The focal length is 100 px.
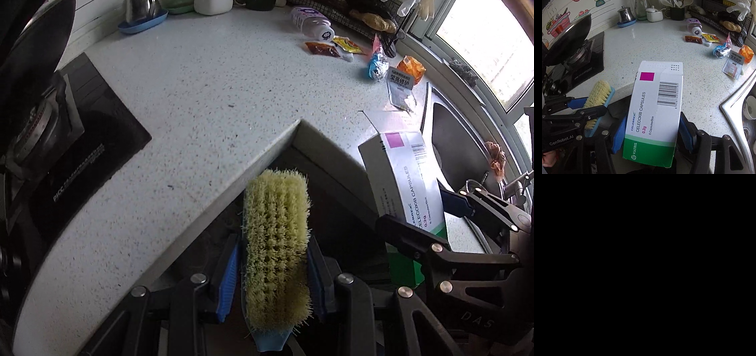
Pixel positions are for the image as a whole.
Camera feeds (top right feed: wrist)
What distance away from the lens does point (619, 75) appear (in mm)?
256

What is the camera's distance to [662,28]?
1.310 feet

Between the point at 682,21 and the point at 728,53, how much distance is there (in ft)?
1.18

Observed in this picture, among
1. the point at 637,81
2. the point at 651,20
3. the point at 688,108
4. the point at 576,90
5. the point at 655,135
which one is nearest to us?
the point at 655,135

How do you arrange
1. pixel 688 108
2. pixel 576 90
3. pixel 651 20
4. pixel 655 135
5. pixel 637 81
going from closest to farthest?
pixel 655 135 < pixel 637 81 < pixel 688 108 < pixel 576 90 < pixel 651 20

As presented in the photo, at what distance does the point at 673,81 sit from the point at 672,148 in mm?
74

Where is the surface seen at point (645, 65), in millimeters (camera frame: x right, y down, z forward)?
(-5, -28, 120)

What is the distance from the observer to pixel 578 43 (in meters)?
0.26

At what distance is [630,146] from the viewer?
0.277 feet

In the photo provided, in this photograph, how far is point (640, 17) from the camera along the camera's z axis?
0.47m

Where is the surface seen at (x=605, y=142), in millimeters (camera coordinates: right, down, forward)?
(-36, 45, 62)

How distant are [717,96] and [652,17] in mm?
504

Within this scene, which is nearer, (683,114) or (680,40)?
(683,114)

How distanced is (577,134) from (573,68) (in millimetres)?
387

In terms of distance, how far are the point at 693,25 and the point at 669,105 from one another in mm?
398

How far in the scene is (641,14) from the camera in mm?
454

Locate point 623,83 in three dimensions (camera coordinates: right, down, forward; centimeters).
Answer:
(-6.9, -0.9, 24.3)

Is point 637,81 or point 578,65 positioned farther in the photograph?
point 578,65

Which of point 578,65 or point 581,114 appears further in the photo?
point 578,65

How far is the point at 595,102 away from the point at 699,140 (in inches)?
5.61

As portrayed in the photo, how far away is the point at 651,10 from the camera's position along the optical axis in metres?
0.39

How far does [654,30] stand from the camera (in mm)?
388

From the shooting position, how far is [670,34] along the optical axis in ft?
1.18
